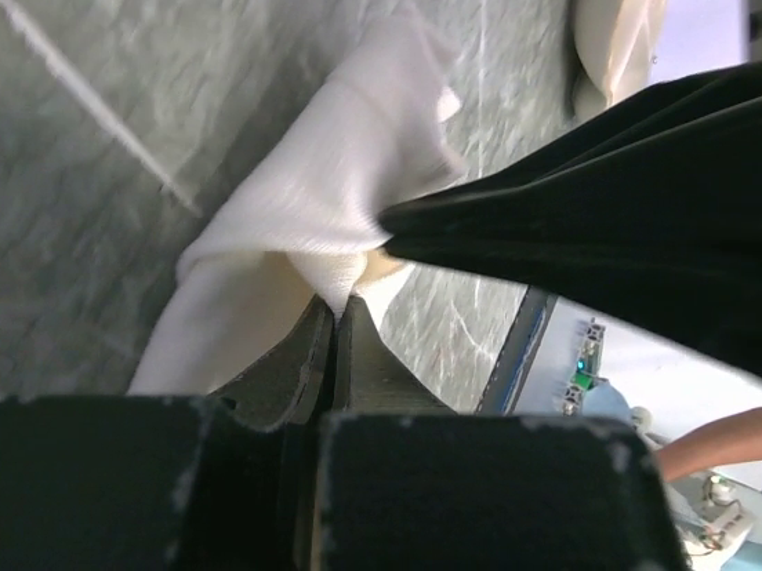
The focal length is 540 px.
1. how much distance between gripper fingers and the cloth at <297, 236>
Answer in centimetres. Answer in JSON.
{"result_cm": 3.4}
